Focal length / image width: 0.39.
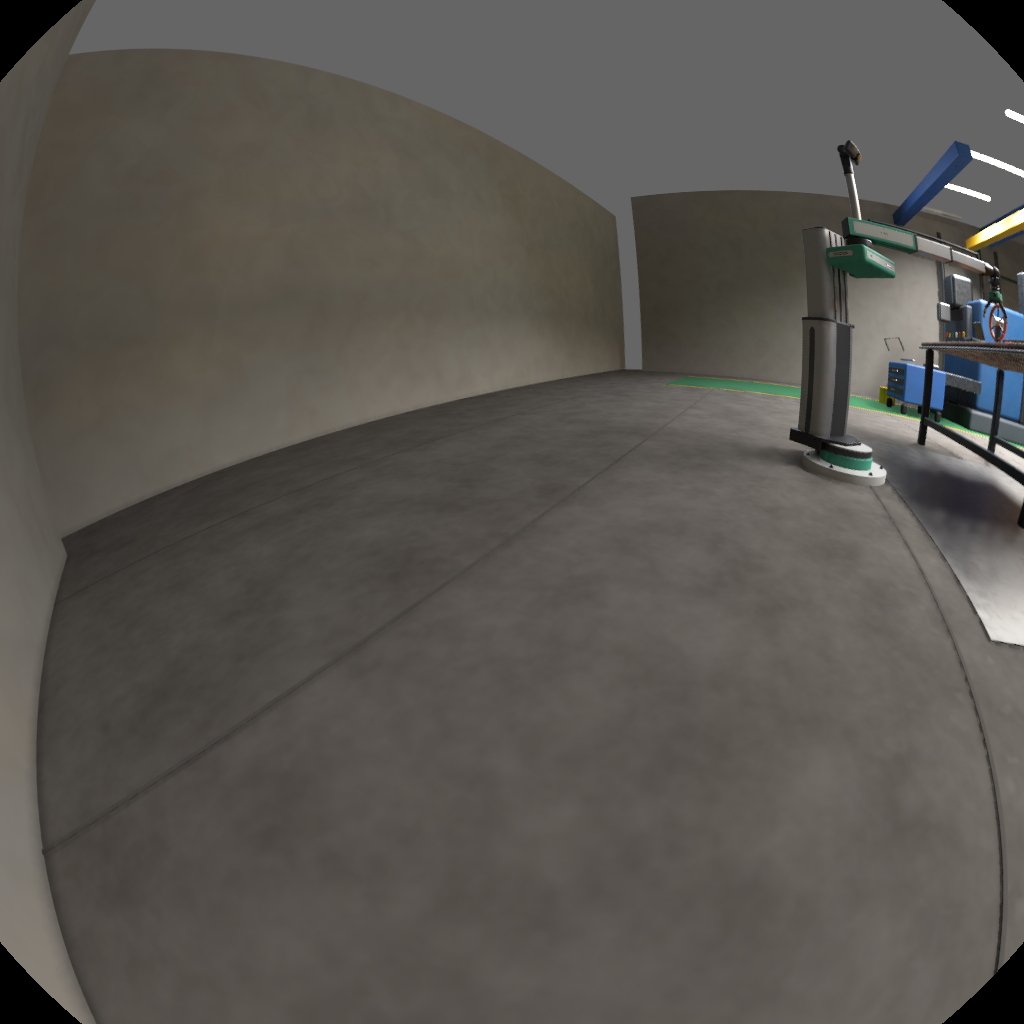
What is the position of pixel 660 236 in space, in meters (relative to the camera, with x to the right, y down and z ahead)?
(3.236, -6.004, 6.946)

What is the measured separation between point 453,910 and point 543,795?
0.663ft

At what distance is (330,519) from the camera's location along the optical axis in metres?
1.427

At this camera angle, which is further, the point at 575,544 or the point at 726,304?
the point at 726,304

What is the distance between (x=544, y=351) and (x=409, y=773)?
6443mm

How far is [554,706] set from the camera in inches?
23.68

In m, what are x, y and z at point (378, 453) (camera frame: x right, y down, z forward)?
(-0.825, -0.361, 2.381)

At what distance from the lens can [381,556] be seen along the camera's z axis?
1.129 meters

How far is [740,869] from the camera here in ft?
0.956

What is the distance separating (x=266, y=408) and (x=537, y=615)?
120.83 inches

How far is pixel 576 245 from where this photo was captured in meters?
6.480

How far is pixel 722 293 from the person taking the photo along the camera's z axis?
6764 millimetres

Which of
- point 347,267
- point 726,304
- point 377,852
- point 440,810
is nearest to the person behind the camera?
point 377,852

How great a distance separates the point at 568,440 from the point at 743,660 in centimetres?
180.3

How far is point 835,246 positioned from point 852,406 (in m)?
3.833

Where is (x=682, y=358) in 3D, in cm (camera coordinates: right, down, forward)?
(372.8, -335.6, 784.2)

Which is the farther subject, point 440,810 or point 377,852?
point 440,810

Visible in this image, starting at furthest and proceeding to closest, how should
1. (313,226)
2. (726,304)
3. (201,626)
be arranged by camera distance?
(726,304)
(313,226)
(201,626)

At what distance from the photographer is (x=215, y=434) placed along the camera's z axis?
2.492 m

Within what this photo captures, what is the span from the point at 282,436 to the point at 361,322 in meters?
1.345

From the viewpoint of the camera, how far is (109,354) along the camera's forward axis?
63.80 inches

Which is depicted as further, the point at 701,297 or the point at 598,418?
the point at 701,297

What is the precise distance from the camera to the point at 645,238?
23.444 feet
